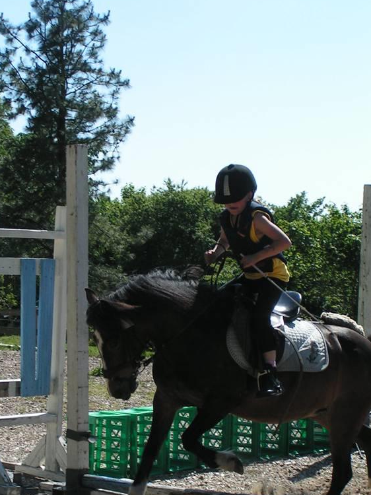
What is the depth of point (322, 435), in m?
9.188
